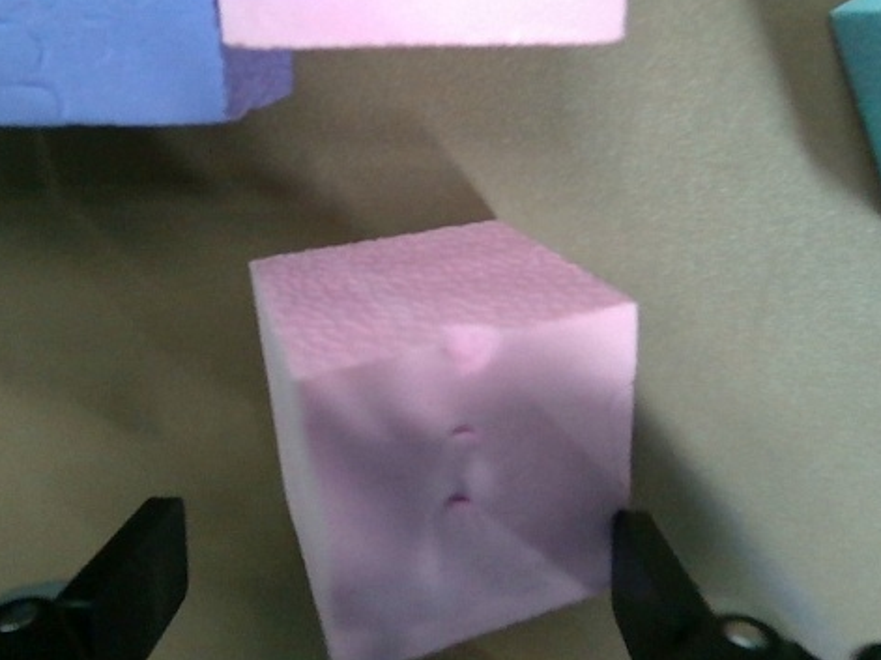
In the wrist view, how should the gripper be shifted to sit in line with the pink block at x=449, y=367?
1.1cm to the right, 4.9cm up.

